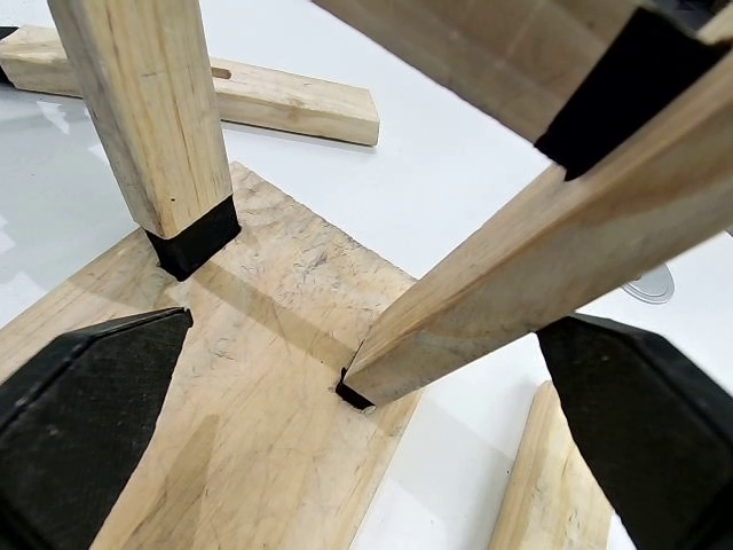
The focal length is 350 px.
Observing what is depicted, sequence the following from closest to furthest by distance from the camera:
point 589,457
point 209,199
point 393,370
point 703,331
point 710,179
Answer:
1. point 710,179
2. point 589,457
3. point 393,370
4. point 209,199
5. point 703,331

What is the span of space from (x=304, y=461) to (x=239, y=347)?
0.169ft

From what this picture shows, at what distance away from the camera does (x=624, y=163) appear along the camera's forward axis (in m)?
0.055

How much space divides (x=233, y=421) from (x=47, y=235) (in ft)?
0.414

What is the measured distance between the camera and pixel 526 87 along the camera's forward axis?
0.197ft

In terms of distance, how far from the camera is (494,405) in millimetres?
170

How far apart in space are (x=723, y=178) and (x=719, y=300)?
0.273 metres

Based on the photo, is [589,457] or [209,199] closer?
[589,457]

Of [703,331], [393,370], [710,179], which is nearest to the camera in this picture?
[710,179]

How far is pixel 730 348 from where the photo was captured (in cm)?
22.0

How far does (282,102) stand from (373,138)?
0.202 feet

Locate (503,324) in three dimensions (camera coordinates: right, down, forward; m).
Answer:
(0.030, 0.006, 0.075)

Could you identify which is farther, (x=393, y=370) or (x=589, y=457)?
(x=393, y=370)

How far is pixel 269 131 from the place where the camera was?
0.226m

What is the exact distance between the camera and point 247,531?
0.374ft

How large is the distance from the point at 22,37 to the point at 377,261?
0.240m

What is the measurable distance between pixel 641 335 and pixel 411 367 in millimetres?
52

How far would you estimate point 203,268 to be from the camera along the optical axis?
0.159m

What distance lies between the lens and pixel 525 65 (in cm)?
5.8

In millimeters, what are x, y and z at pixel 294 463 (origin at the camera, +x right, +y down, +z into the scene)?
(-25, 61, 127)

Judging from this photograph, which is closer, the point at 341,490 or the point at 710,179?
the point at 710,179

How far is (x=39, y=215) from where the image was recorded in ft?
0.538

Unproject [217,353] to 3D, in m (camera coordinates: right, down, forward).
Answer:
(-0.059, 0.023, 0.140)
